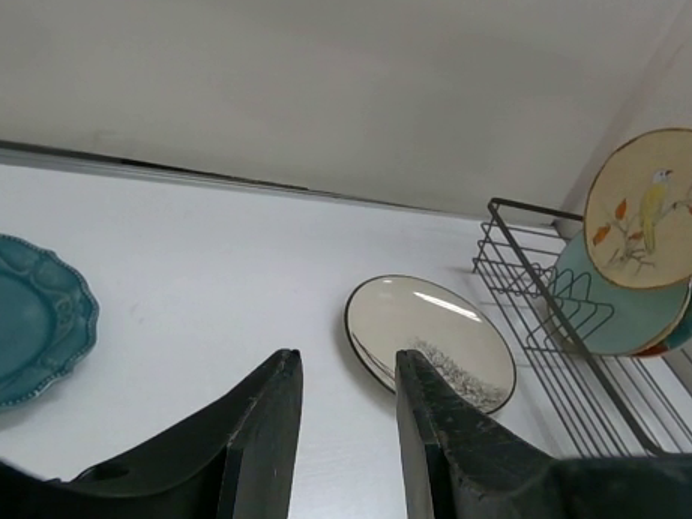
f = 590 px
> Who's closer to the camera, pixel x=297, y=99 or pixel x=445, y=207?
A: pixel x=445, y=207
B: pixel x=297, y=99
B: pixel x=297, y=99
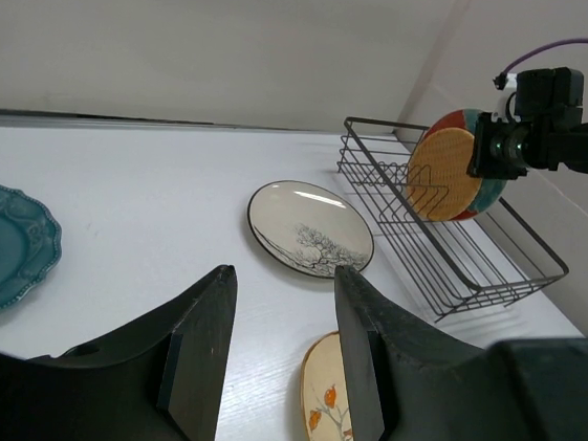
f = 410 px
> Who's closer to the camera, pixel x=195, y=310 or pixel x=143, y=351?
A: pixel x=195, y=310
B: pixel x=143, y=351
B: pixel x=143, y=351
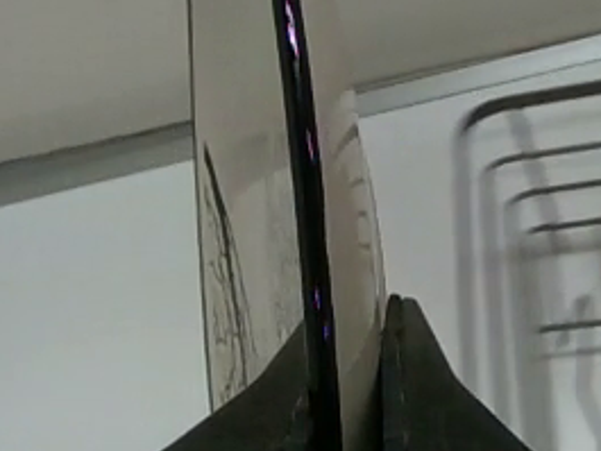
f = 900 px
> Who's closer to the camera, pixel x=529, y=157 or pixel x=130, y=112?
A: pixel x=529, y=157
B: pixel x=130, y=112
A: pixel x=529, y=157
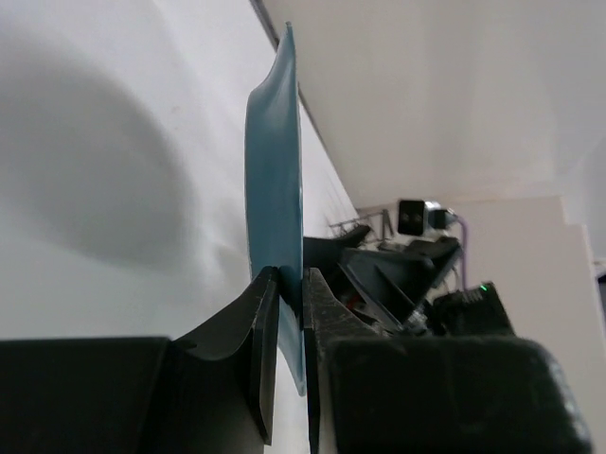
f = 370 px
> Who's closer to the camera, pixel x=386, y=204 or pixel x=50, y=92?
A: pixel x=50, y=92
B: pixel x=386, y=204
A: pixel x=50, y=92
